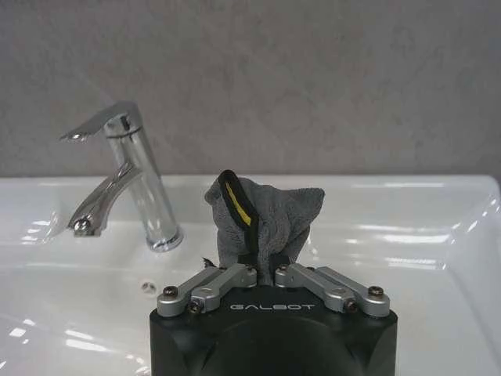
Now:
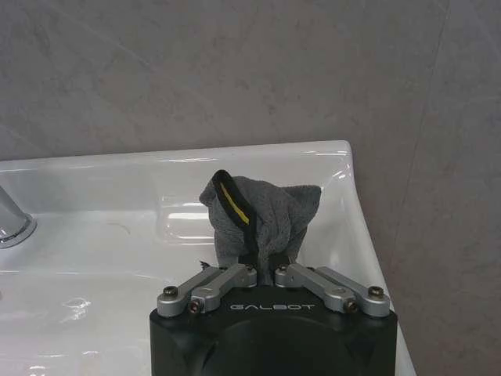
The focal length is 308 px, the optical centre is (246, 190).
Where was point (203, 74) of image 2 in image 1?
[363, 111]
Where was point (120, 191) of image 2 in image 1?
hidden
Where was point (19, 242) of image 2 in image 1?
[172, 247]
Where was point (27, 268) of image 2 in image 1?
[187, 270]
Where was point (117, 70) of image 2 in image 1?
[285, 104]
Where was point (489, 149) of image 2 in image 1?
out of view
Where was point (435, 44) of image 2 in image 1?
out of view
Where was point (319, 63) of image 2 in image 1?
[474, 107]
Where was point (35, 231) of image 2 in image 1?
[184, 238]
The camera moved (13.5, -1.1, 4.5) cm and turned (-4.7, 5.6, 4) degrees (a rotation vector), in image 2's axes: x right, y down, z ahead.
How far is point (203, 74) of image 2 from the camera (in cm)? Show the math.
Same point in image 1: (363, 111)
Lens distortion: small
Without the rotation = (363, 111) rotated by (4.7, -5.6, -4) degrees = (326, 79)
Parallax in x = 326 - 203 = 123 px
Pixels from centre = 326 - 246 = 80 px
Depth = (focal length * move right - pixels from centre * move ahead) / parallax = (308 * 13.5 - 80 * 4.5) / 123 = (4158 - 360) / 123 = 3798 / 123 = 30.9 cm
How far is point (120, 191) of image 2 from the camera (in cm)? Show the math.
Same point in image 1: hidden, so can't triangulate
Depth ≈ 36.8 cm
